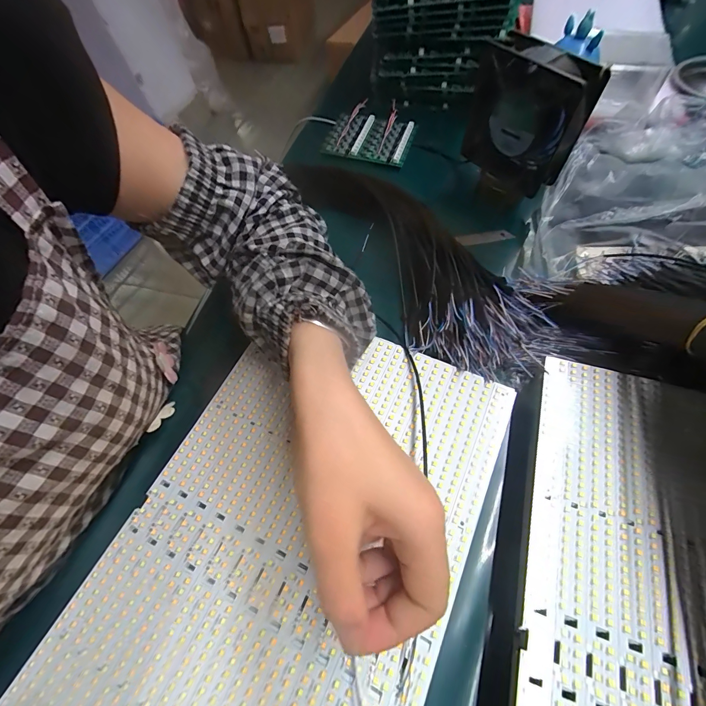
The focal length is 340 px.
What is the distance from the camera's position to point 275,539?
24.9cm

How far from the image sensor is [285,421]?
291 millimetres

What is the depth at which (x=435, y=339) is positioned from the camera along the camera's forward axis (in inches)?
12.55

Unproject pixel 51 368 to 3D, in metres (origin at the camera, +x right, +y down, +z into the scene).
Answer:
(-0.159, 0.008, 0.181)

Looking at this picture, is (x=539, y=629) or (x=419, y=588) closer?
(x=419, y=588)

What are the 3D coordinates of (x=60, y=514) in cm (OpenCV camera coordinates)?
(-17.3, 9.6, 20.3)

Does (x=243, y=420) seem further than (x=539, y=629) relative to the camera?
Yes

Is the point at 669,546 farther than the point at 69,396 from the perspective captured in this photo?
Yes

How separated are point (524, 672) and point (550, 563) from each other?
0.064 m

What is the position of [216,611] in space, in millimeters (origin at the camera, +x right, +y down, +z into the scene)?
(-92, 174, 231)

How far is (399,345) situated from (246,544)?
0.655 feet

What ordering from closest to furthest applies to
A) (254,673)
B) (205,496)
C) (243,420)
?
(254,673) < (205,496) < (243,420)

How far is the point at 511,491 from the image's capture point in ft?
0.942

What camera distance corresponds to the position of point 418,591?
0.159m

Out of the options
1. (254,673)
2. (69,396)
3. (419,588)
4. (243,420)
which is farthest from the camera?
(243,420)

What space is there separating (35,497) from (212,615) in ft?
0.437

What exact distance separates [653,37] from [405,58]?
33.1 centimetres

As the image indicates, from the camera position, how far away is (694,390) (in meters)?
0.279

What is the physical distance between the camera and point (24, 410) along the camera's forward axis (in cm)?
17.6

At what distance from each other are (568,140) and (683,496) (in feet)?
1.147

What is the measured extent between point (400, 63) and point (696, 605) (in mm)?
674

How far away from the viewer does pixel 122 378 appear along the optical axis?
22.0 cm

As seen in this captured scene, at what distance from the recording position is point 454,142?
0.480 m
